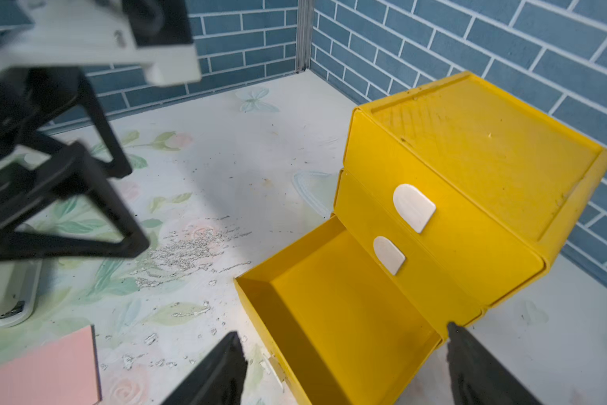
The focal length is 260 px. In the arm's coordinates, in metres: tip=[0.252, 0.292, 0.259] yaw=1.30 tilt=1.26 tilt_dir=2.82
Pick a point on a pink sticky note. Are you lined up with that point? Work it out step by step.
Pink sticky note: pixel (48, 382)
Spot straight below the gripper: below the picture
Offset right in the picture ≈ -0.248 m
Offset up in the picture ≈ 0.026 m
Picture right, in the arm's axes = (cos(yaw), sin(yaw)) = (cos(1.30), sin(1.30)) = (0.267, 0.964)
Picture up, in the arm's axes = (-sin(yaw), cos(yaw)) = (-0.964, 0.267)
Move = offset right × picture right + offset up × picture up = -0.248 × (0.267, 0.964) + 0.026 × (-0.964, 0.267) = (-0.091, -0.232) m
Goal = tip + move = (0.252, 0.292) + (-0.091, -0.232) = (0.161, 0.060) m
Distance to move = √((-0.091)² + (-0.232)²) = 0.249 m
Lined up (within 0.02 m)? 0.249 ≥ 0.02, so no
